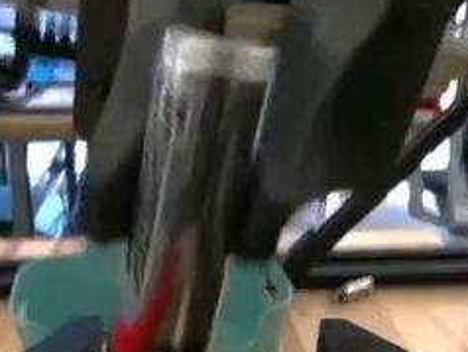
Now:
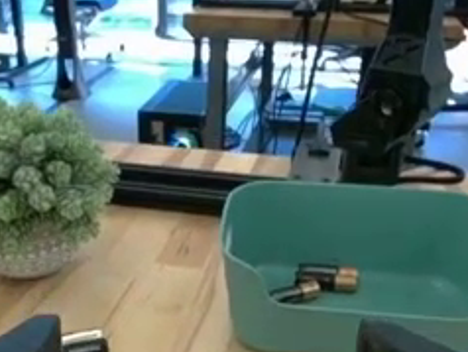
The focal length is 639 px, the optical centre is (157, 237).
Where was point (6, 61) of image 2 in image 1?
out of view
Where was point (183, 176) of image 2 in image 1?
out of view
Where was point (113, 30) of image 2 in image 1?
out of view
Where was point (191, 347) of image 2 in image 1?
out of view
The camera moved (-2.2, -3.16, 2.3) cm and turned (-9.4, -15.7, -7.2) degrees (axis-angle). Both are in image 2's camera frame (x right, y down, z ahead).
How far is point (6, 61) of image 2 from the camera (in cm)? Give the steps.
In image 1: out of view, so can't triangulate
Estimated depth: about 436.9 cm
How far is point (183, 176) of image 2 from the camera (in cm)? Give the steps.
In image 1: out of view, so can't triangulate
Estimated depth: about 70.6 cm
